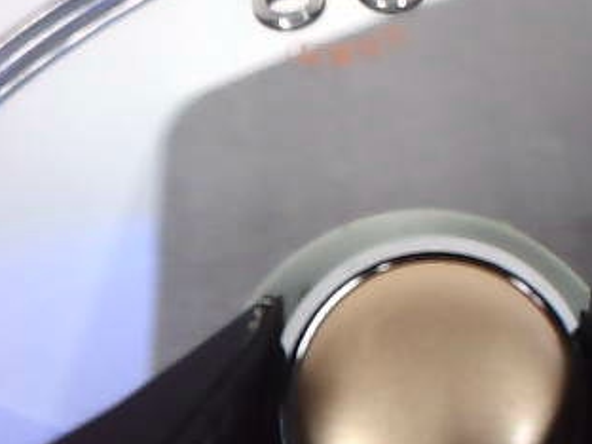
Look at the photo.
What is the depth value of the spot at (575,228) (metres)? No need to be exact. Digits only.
0.19

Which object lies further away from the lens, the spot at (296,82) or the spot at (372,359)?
spot at (296,82)

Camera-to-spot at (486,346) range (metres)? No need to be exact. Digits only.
0.11

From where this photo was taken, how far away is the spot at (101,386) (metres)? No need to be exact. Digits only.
0.23

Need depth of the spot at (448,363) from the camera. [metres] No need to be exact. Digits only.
0.11

